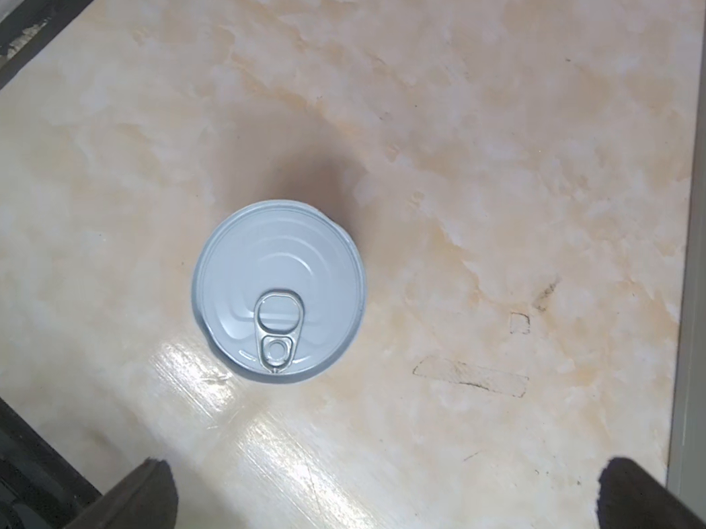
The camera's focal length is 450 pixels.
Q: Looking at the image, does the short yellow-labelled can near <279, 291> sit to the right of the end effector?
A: No.
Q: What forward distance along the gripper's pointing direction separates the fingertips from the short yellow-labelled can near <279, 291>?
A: 10.3 centimetres.
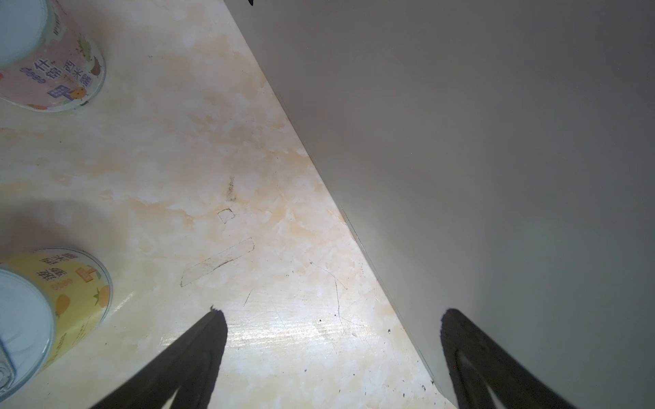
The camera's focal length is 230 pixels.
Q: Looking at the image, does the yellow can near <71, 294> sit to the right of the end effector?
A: No.
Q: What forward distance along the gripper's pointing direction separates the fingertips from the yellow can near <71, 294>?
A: 4.6 centimetres.
